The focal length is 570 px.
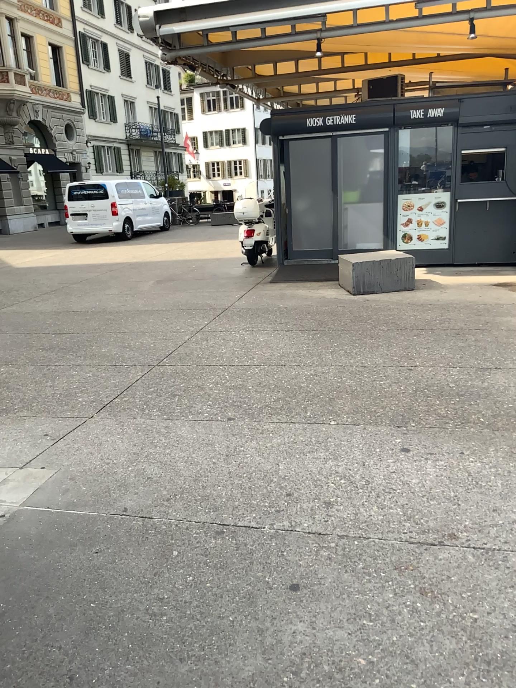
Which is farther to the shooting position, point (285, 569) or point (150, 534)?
point (150, 534)

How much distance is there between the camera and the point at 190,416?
3678 millimetres

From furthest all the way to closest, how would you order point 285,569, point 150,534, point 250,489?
point 250,489
point 150,534
point 285,569

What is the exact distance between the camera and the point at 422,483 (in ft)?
8.83

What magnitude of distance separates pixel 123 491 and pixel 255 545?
0.80 m

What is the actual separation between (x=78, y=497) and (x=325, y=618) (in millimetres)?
1388

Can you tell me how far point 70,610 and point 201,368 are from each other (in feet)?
8.81

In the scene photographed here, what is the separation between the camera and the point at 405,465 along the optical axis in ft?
9.43

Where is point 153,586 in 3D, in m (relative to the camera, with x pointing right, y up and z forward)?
(-0.38, -0.92, 2.12)

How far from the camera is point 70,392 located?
4.28 meters

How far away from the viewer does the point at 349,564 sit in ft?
7.14

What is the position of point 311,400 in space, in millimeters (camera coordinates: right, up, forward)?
(366, -426, 3812)

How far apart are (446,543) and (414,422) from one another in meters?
1.16

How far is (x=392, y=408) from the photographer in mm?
3584

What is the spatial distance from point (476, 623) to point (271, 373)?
2.66 m

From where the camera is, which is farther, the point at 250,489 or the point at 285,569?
the point at 250,489

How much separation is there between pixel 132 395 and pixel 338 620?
2569mm

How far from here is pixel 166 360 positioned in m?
4.86

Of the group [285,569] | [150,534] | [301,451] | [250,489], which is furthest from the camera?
[301,451]

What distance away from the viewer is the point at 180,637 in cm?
188

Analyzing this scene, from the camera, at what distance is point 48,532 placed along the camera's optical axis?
2.49 meters

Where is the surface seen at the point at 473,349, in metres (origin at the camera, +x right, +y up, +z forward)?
(1.73, -0.10, 4.59)
